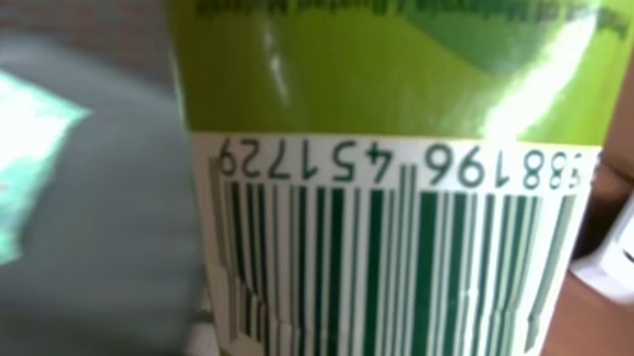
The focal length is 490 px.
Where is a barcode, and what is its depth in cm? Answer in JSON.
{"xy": [395, 281], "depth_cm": 5.6}
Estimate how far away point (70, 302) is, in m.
0.385
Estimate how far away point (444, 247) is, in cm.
5.5
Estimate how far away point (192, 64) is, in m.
0.060
